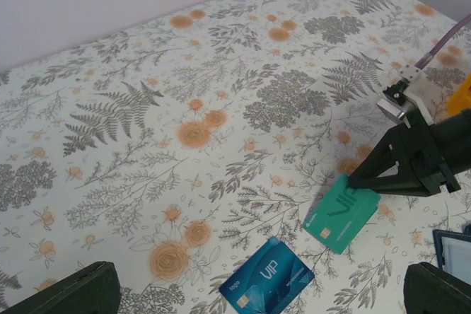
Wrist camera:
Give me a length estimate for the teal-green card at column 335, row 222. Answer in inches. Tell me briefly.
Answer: 3.1 inches or so.
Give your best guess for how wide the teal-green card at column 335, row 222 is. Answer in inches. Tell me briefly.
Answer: Around 2.2 inches, I'd say.
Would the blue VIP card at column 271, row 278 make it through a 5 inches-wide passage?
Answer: yes
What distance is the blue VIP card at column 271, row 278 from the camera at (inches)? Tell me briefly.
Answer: About 12.7 inches from the camera.
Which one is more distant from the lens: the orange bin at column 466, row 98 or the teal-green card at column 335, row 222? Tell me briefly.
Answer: It would be the orange bin.
